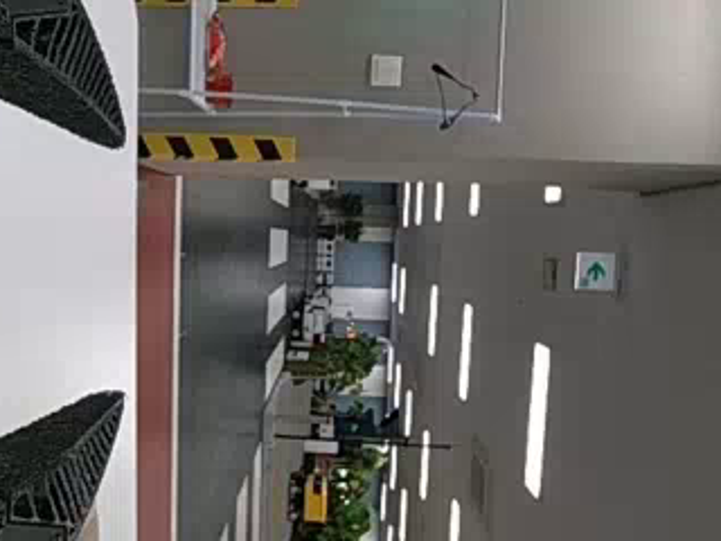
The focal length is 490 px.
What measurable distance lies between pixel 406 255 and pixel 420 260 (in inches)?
15.53

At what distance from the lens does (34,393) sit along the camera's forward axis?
1.099 feet

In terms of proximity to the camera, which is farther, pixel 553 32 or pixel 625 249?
pixel 625 249

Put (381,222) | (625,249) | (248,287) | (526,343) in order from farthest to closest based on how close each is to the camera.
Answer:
1. (381,222)
2. (248,287)
3. (526,343)
4. (625,249)

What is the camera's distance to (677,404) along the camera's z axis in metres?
2.508

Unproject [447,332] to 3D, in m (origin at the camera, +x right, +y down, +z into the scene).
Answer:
(1.317, 0.960, 7.702)

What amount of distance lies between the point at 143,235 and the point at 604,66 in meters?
2.309

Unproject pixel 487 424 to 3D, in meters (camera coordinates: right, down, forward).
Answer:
(1.373, 1.687, 5.461)

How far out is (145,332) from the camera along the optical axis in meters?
2.718

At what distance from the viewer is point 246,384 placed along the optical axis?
17.457 ft

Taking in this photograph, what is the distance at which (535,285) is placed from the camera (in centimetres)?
438.5

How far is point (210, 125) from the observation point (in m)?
1.966

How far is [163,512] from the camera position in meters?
2.950

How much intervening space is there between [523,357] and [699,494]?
2223 millimetres

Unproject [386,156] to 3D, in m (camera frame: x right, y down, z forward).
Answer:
(0.101, -0.467, 2.017)

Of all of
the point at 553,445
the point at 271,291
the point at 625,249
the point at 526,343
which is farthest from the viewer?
the point at 271,291

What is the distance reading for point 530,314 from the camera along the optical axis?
14.538 ft

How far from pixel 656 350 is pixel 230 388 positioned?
3471 mm

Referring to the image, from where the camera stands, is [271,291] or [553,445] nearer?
[553,445]

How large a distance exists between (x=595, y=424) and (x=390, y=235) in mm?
7576

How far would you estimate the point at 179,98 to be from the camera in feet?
6.323

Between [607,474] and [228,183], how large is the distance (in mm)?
3531
